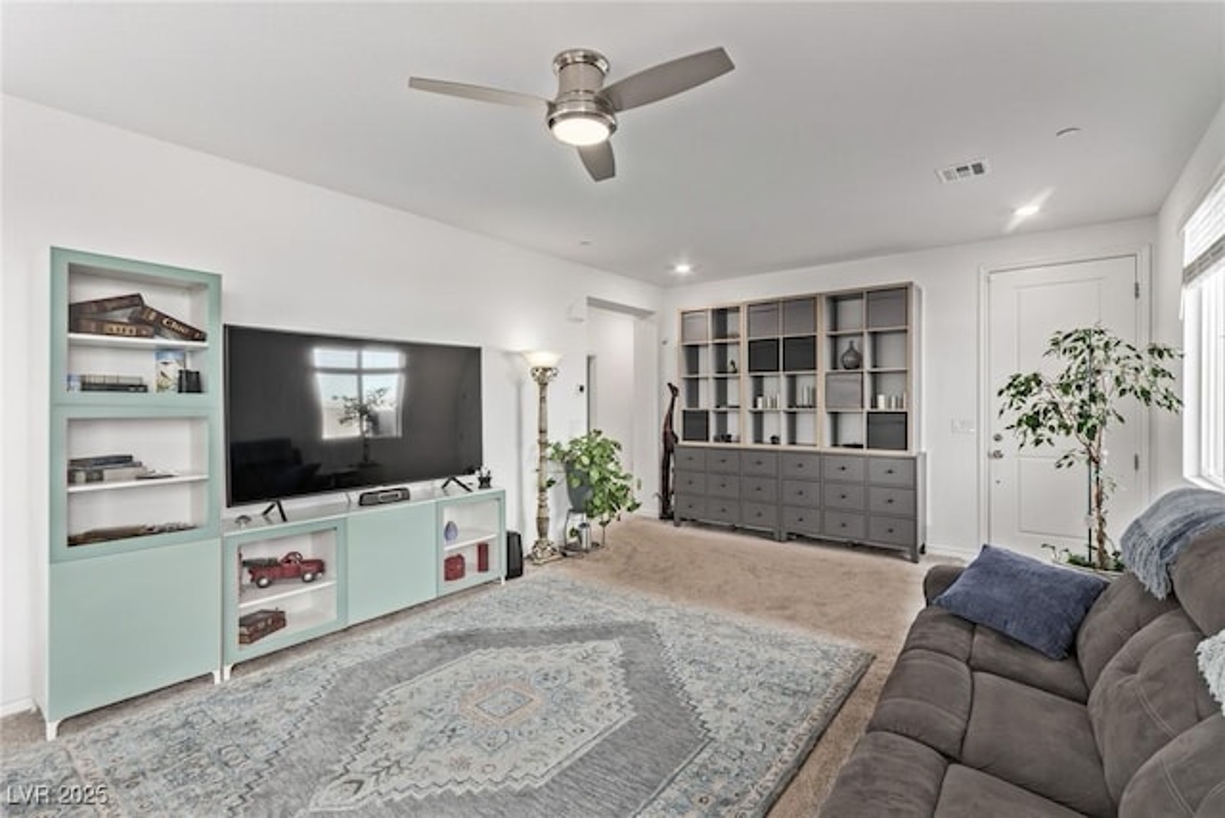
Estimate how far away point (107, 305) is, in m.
2.541
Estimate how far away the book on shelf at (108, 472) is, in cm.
253.1
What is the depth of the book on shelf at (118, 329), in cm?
252.3
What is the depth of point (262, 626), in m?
2.949
